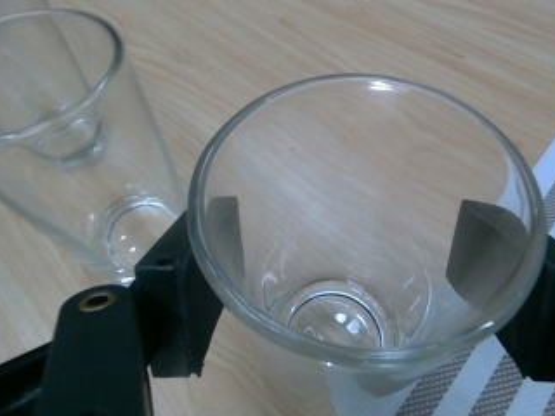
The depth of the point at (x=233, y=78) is 281 mm.
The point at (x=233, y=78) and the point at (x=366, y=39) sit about 115 mm from each other.
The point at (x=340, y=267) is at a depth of 167 mm.
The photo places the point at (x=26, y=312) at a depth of 192 mm.
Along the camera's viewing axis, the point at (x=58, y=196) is 129 mm out.
